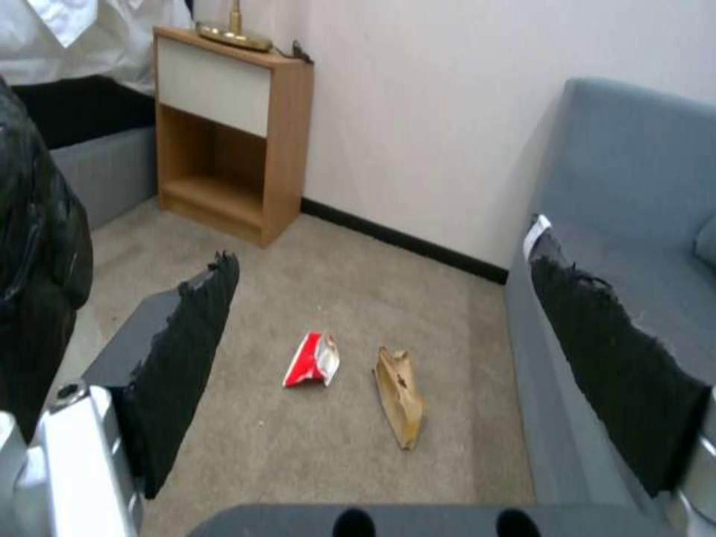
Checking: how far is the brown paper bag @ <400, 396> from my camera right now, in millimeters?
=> approx. 760 mm
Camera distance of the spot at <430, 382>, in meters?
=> approx. 0.890 m
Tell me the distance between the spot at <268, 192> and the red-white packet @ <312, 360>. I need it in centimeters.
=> approx. 49.5 cm
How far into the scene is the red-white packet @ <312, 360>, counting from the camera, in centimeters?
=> approx. 82.6 cm
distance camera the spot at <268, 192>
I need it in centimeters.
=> approx. 114.3 cm
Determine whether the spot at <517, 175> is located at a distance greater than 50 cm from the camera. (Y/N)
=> Y
